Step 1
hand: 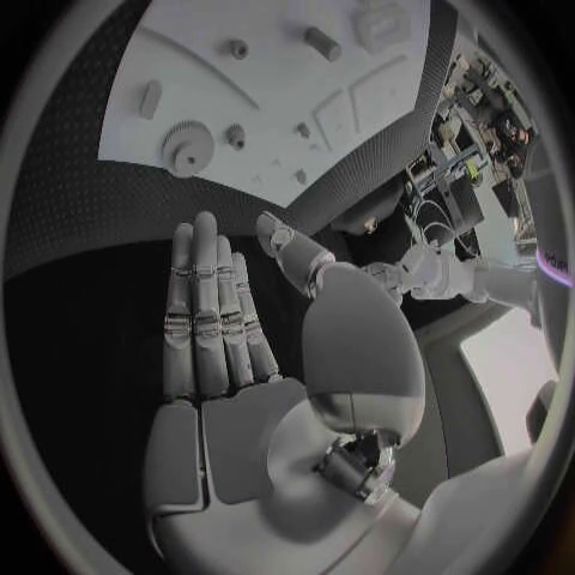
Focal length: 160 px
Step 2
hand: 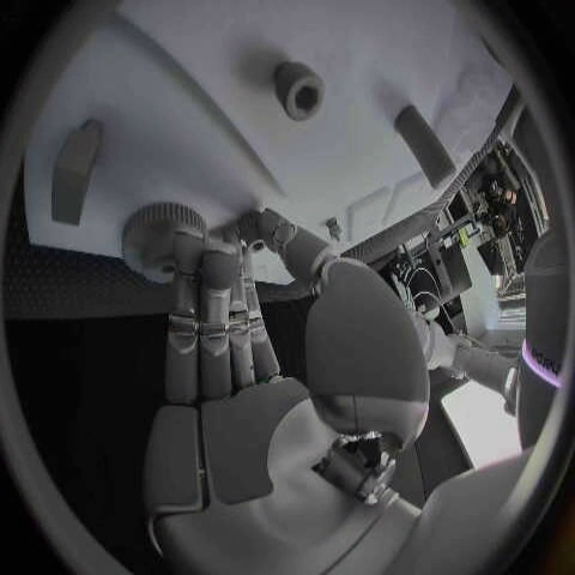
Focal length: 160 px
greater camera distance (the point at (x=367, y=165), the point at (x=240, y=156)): point at (x=367, y=165)
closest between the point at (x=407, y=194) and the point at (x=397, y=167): point at (x=397, y=167)
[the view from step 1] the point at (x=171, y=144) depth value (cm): 12.5
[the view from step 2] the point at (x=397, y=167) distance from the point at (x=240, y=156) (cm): 13.5
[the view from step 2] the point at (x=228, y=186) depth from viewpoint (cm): 8.5
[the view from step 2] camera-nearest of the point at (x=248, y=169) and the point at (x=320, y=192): point at (x=248, y=169)
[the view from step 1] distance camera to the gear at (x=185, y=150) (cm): 12.6
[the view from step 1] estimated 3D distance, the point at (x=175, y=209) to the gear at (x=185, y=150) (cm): 11.6
